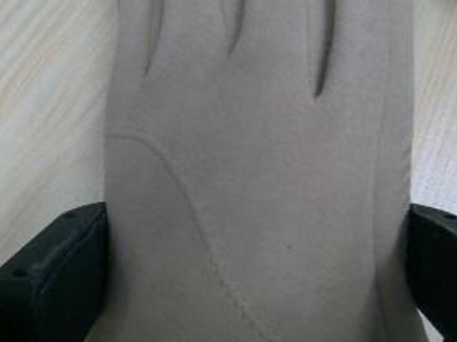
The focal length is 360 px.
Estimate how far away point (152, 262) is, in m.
0.088
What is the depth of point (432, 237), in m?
0.080
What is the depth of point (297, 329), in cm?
8.0
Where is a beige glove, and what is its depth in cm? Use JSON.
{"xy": [259, 311], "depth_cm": 8.1}
